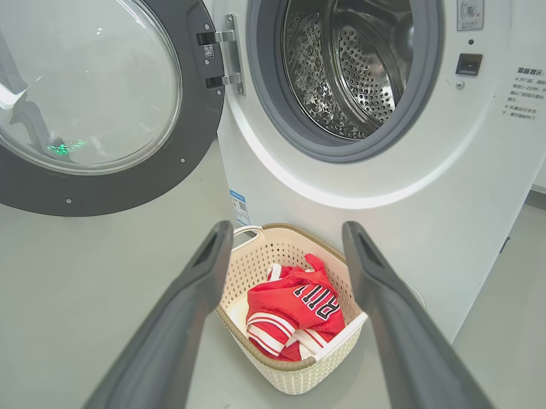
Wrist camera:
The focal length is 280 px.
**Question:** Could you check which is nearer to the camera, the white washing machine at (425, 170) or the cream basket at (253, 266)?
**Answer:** white washing machine

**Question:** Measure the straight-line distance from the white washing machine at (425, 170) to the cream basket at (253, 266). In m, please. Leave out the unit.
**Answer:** 0.394

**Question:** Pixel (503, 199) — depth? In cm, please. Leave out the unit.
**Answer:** 31.9

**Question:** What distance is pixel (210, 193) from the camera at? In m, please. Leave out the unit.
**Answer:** 1.091

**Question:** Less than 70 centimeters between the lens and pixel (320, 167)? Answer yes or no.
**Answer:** yes

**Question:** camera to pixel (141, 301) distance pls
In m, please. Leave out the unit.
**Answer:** 0.655

